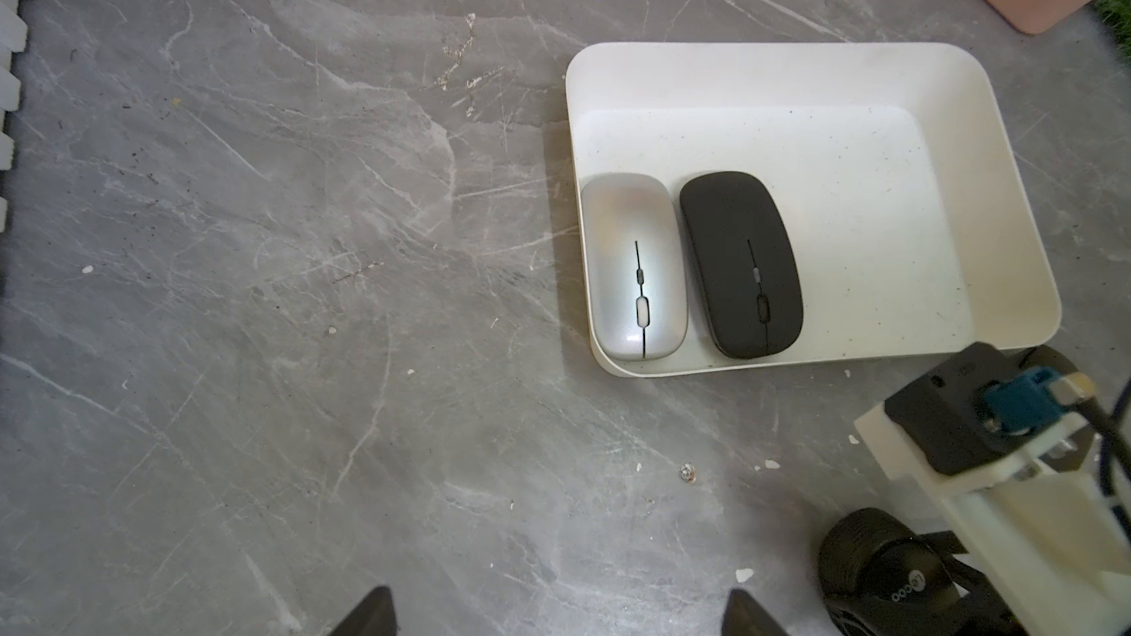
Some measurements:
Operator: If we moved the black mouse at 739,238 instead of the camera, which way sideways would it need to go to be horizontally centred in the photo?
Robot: left
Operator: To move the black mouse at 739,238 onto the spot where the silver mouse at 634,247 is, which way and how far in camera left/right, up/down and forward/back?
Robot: left: 2.5 inches, then down: 0.3 inches, then back: 0.3 inches
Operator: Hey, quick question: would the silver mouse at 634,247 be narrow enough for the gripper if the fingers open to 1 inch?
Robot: nope
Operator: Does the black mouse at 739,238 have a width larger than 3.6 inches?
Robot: nope
